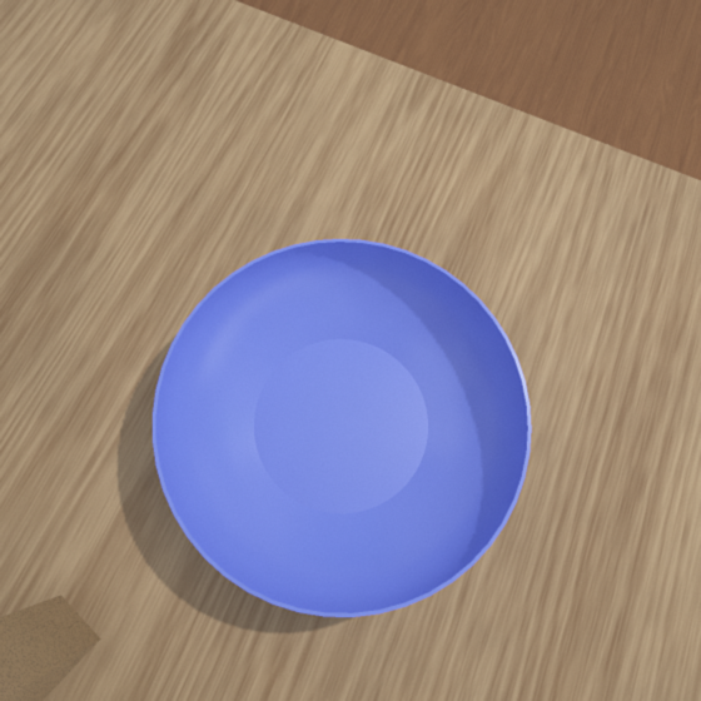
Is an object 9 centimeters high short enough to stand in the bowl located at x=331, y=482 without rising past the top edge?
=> No
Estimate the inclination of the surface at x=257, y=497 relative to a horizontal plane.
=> 29 degrees
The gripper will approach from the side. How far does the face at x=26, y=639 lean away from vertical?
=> 0 degrees
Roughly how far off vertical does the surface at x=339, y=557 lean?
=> 55 degrees
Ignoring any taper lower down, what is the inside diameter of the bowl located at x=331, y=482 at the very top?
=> 17 centimeters
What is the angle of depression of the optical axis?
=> 74 degrees
